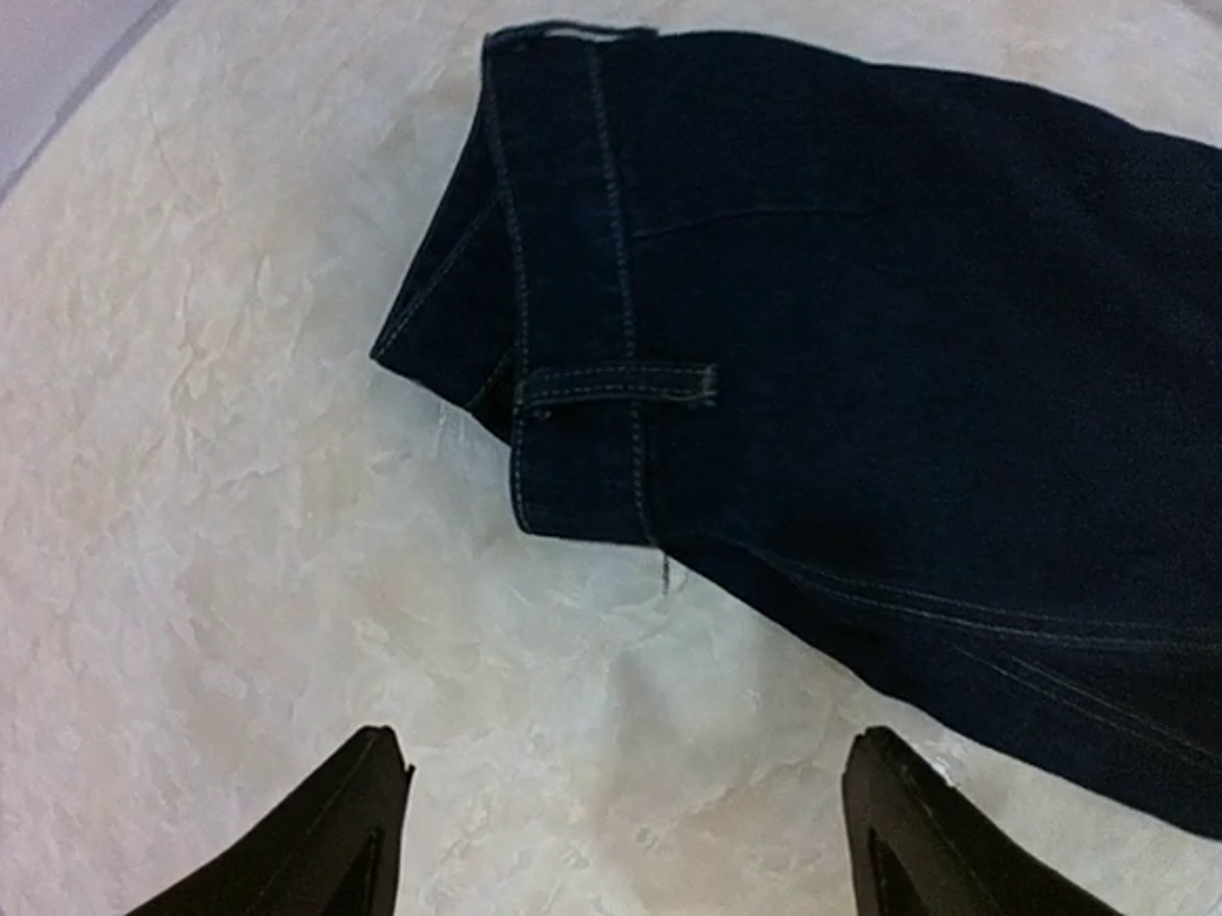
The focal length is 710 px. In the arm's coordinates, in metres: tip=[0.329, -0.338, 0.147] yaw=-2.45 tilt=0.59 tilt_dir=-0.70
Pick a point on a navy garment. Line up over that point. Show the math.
Navy garment: at (923, 351)
Spot straight below the gripper: (673, 617)
Offset right in the image ≈ 0.077 m
Offset up in the image ≈ 0.083 m
Image right, in the arm's axes = (cos(yaw), sin(yaw)) = (cos(-2.45), sin(-2.45)) = (-0.770, -0.638)
Image up, in the arm's axes = (-sin(yaw), cos(yaw)) = (0.638, -0.770)
Move = offset right × image right + offset up × image up = 0.077 × (-0.770, -0.638) + 0.083 × (0.638, -0.770) = (-0.006, -0.113) m
Target = tip + move = (0.329, -0.338) + (-0.006, -0.113) = (0.323, -0.451) m
Length of the move = √((-0.006)² + (-0.113)²) = 0.113 m
Lined up before moving (within 0.02 m)? 0.113 ≥ 0.02, so no
